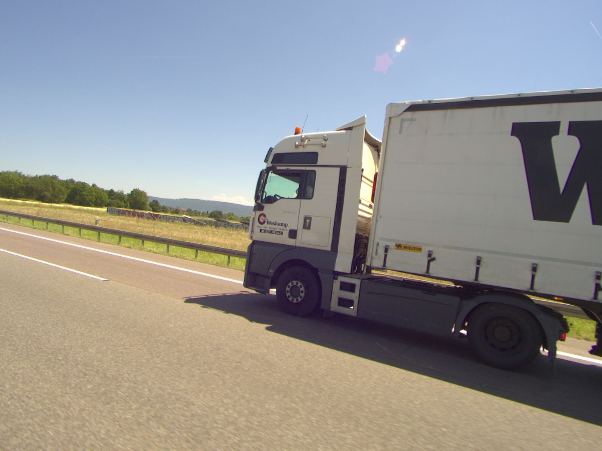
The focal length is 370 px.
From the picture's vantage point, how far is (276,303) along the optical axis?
28.3ft

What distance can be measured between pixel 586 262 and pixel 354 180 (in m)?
3.66

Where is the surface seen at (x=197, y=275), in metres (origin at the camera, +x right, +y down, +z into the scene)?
(-3.30, 1.54, 11.68)

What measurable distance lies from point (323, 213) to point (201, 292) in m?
3.58

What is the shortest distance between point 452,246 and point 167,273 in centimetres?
849

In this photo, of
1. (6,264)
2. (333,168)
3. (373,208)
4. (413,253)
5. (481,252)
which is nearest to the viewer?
(481,252)

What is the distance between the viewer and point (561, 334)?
548 centimetres

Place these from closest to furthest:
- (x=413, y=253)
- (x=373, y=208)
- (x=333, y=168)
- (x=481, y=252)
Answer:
(x=481, y=252), (x=413, y=253), (x=373, y=208), (x=333, y=168)

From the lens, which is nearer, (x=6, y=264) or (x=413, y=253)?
(x=413, y=253)

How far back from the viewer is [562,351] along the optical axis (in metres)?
5.48

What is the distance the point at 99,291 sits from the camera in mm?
7124

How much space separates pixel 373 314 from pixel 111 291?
5.10 metres

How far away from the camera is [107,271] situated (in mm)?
9909

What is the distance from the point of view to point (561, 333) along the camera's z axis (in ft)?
18.0

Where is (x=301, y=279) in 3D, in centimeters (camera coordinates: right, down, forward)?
(0, 103, 730)

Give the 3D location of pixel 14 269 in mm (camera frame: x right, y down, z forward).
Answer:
(-6510, 966, 8177)

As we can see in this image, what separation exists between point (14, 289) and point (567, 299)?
8.95 m

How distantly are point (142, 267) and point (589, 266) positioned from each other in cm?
1123

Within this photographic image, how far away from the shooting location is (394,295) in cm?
661

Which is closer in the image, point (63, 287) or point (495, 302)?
point (495, 302)

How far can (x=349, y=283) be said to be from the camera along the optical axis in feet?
22.5

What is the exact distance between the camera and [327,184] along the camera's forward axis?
7195mm
